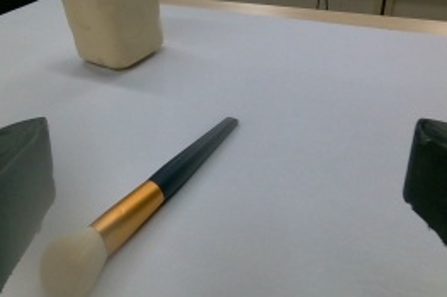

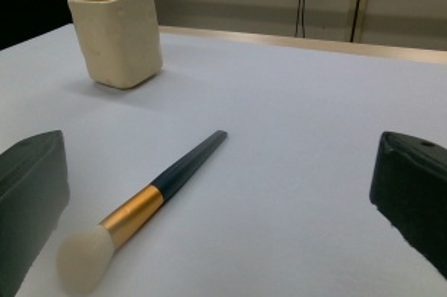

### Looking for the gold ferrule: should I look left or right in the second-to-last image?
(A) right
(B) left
(B) left

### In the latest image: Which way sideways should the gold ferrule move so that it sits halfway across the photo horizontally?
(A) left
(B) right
(B) right

